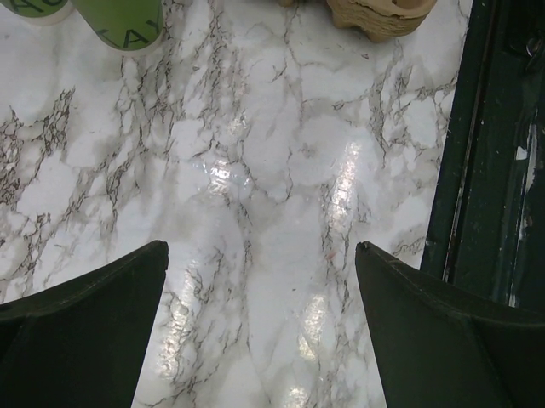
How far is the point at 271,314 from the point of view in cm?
30.7

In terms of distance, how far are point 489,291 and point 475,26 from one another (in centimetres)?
30.5

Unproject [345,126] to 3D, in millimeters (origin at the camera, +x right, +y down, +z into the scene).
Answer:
(74, -86, 348)

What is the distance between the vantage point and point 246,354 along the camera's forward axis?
11.78 inches

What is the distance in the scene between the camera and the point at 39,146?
0.307 m

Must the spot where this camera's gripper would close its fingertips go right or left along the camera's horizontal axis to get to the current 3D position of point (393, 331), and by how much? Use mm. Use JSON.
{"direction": "right", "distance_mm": 44}

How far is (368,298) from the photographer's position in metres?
0.133

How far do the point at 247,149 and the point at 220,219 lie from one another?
0.245 feet

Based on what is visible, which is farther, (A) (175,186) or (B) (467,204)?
(B) (467,204)

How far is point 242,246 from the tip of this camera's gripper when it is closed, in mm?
168

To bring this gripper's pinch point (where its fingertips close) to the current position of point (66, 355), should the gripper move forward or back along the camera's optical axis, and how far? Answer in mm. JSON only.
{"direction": "back", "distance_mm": 71}

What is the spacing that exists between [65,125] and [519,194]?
0.471 metres

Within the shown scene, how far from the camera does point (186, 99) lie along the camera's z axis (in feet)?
1.087

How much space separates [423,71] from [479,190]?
14.5cm

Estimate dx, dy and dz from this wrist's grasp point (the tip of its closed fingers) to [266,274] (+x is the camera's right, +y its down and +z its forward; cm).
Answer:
(-0.2, 4.3, 16.4)

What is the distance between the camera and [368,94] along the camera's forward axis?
0.357 m

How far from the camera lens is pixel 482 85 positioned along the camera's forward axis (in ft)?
1.242

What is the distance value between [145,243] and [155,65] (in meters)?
0.178

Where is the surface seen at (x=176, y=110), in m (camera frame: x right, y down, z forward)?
(-0.097, -0.097, 0.328)

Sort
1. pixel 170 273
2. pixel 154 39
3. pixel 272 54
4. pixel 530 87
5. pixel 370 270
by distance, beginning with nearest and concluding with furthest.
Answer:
1. pixel 370 270
2. pixel 170 273
3. pixel 154 39
4. pixel 272 54
5. pixel 530 87

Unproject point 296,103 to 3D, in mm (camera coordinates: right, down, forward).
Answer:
(23, -109, 345)

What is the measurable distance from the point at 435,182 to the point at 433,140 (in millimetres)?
46

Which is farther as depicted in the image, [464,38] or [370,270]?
[464,38]

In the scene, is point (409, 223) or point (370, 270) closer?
point (370, 270)

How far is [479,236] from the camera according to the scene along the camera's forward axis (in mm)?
346

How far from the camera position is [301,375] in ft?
0.990

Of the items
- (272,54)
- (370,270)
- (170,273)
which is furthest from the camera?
(272,54)
